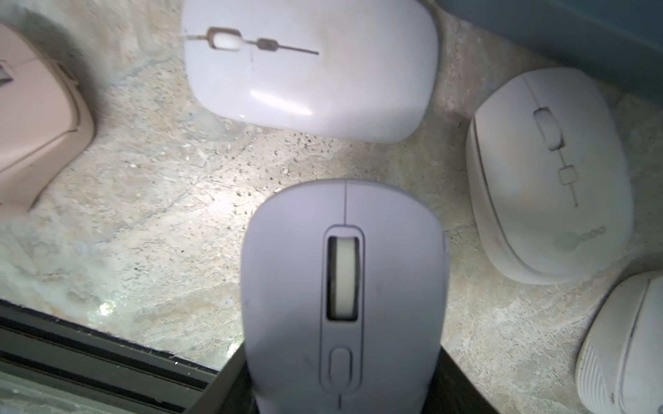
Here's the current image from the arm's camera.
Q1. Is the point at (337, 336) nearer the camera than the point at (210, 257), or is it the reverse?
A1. The point at (337, 336).

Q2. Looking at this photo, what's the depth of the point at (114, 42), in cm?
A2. 11.5 cm.

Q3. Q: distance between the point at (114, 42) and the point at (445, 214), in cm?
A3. 19.0 cm.

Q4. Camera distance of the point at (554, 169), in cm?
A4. 10.1 cm.

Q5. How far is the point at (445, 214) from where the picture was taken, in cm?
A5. 13.3 cm.

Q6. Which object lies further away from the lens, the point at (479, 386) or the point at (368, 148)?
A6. The point at (479, 386).

